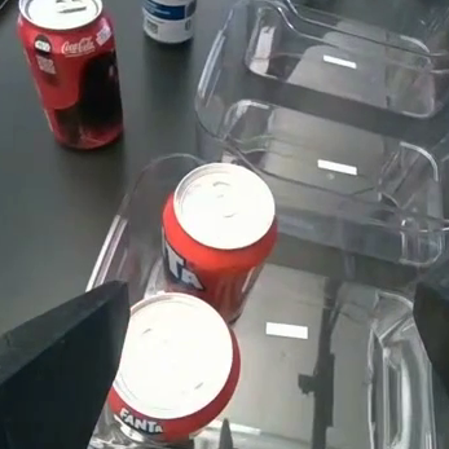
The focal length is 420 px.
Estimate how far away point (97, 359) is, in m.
0.084
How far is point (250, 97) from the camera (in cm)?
44.9
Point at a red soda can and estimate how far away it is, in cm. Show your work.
Position in the image: (219, 211)
Endpoints: (165, 209), (264, 258)
Apparent span = √((264 - 165)² + (258 - 209)²) = 110 px
True span ≈ 6.1 cm
Distance from the camera = focal length · true span / apparent span = 420 · 6.1 / 110 = 23.3 cm
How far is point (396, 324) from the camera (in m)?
0.347
